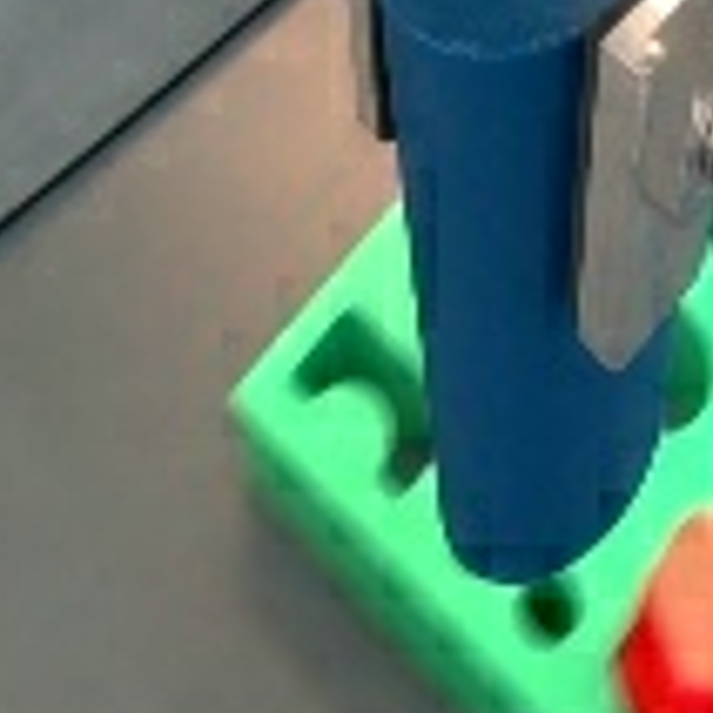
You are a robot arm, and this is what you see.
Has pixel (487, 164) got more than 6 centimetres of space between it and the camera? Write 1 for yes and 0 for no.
1
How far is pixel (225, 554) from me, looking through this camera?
~44.8 centimetres.
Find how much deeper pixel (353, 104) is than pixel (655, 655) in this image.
~22.6 centimetres.
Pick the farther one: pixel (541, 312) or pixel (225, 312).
Pixel (225, 312).
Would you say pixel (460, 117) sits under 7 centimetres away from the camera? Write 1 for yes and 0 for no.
0
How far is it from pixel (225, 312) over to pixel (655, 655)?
~24.9 centimetres.
